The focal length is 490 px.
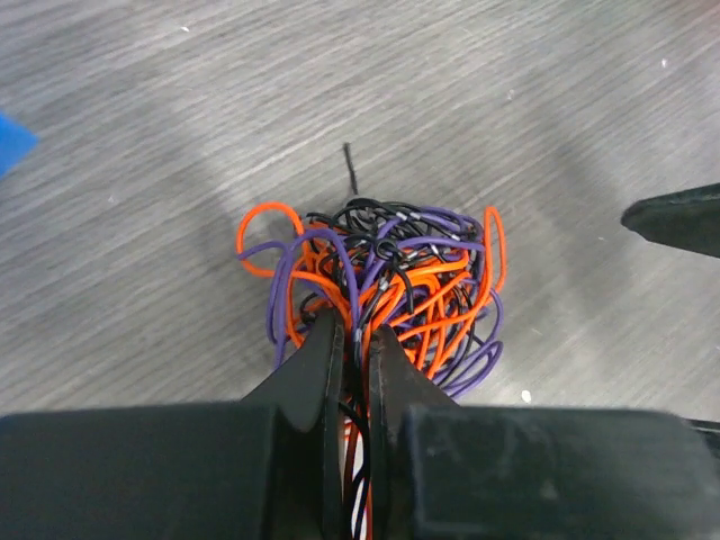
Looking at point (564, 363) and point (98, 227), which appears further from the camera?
point (564, 363)

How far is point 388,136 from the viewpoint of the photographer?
0.183m

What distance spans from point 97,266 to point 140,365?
0.113 ft

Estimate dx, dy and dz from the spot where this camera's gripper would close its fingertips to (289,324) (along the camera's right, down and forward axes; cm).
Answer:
(-2.1, -0.2, 0.1)

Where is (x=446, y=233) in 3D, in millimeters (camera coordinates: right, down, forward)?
(29, -12, 165)

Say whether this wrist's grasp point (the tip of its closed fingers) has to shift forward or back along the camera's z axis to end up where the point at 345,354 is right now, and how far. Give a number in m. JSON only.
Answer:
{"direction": "back", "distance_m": 0.027}

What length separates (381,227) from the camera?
0.153 m

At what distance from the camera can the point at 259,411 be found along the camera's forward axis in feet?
0.130

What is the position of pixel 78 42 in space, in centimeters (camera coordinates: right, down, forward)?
(-8.4, -6.8, 14.4)

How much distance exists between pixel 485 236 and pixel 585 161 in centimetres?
6.9

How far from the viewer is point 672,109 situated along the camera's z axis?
236mm

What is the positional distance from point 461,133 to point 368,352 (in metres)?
0.113

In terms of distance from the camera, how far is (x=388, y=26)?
0.179 meters

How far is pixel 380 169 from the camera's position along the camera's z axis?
0.183 meters

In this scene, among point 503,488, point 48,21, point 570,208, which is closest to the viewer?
point 503,488

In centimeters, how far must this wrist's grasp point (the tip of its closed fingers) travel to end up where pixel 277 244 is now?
4.4

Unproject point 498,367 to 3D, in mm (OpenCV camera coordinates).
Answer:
(61, 43, 212)

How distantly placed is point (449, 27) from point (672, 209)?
0.106m

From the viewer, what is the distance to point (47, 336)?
0.149m

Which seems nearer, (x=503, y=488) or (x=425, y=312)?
(x=503, y=488)

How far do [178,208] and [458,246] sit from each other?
0.301ft

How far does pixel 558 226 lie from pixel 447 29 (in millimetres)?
97

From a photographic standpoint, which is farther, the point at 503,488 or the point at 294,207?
the point at 294,207

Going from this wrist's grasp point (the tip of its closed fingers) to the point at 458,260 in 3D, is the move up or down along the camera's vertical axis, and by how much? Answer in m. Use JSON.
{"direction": "up", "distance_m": 0.022}

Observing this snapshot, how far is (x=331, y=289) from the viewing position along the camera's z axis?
5.58 inches

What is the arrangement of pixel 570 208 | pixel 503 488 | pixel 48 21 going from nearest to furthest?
pixel 503 488 → pixel 48 21 → pixel 570 208

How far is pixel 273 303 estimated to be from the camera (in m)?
0.165
